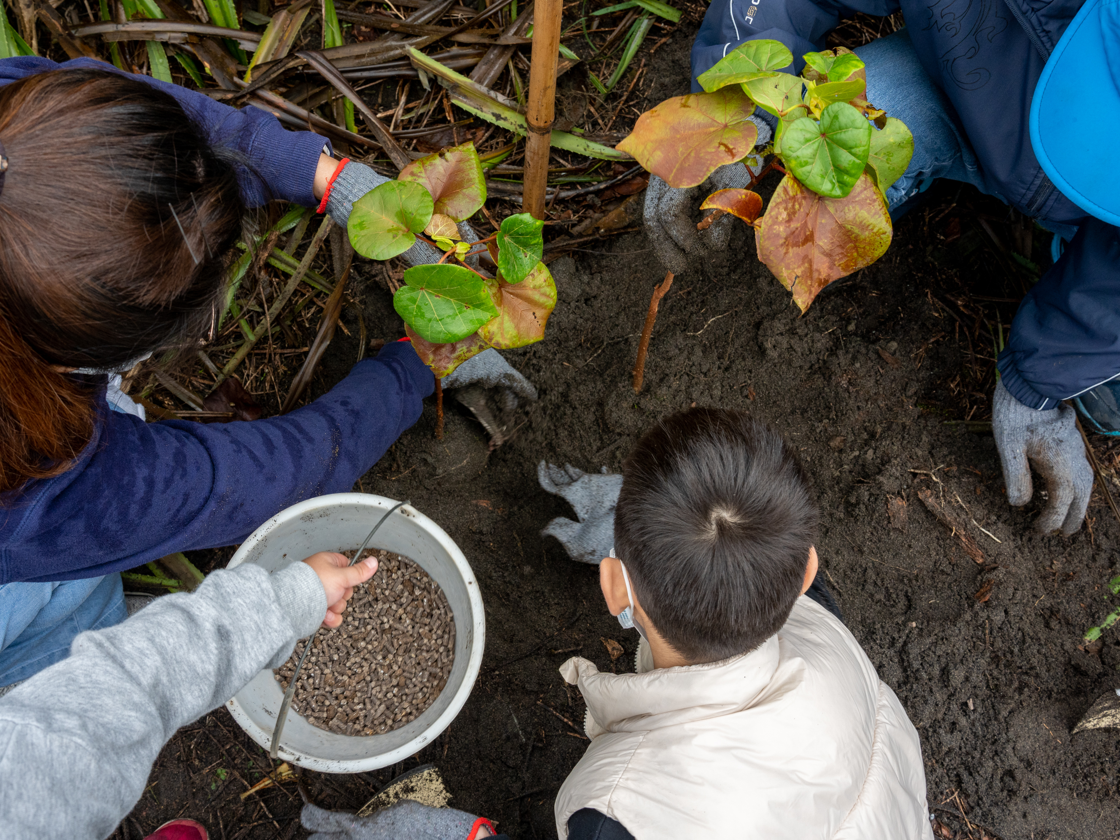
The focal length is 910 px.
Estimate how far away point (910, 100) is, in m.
1.055
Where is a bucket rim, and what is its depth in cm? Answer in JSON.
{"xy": [476, 631], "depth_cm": 93.7}
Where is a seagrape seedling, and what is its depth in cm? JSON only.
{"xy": [803, 145], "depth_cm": 71.6}
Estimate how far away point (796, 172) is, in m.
0.717
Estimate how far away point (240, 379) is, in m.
1.175
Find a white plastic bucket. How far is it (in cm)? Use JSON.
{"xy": [337, 536], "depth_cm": 106.5}
